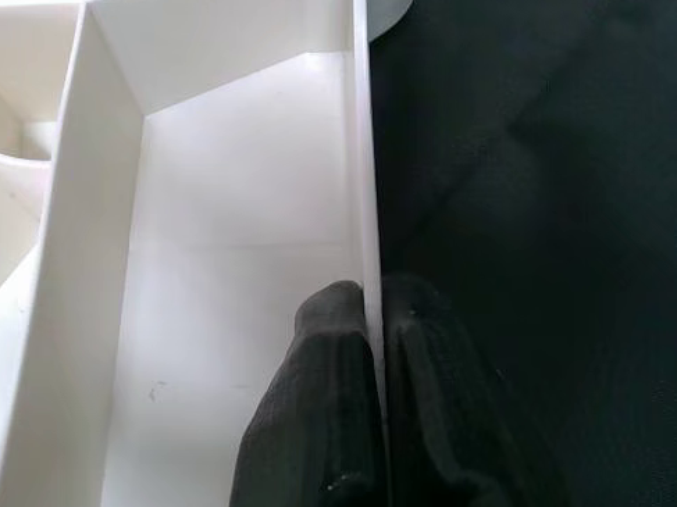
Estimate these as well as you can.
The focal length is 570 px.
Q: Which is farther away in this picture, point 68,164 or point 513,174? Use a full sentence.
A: Between point 68,164 and point 513,174, the object deeper in the scene is point 513,174.
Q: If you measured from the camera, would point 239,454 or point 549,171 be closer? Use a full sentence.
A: From the camera's viewpoint, the closer of point 239,454 and point 549,171 is point 239,454.
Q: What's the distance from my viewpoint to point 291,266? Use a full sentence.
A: The range from the camera to point 291,266 is 13.7 centimetres.
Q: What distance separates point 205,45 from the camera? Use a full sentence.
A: Point 205,45 lies at roughly 15.1 centimetres from the camera.
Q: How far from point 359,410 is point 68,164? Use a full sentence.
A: The segment joining point 68,164 and point 359,410 has a length of 9.2 centimetres.
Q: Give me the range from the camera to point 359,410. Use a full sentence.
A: From the lens, point 359,410 is about 6.2 centimetres away.
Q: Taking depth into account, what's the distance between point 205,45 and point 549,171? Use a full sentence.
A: From point 205,45 to point 549,171 it is 9.7 centimetres.
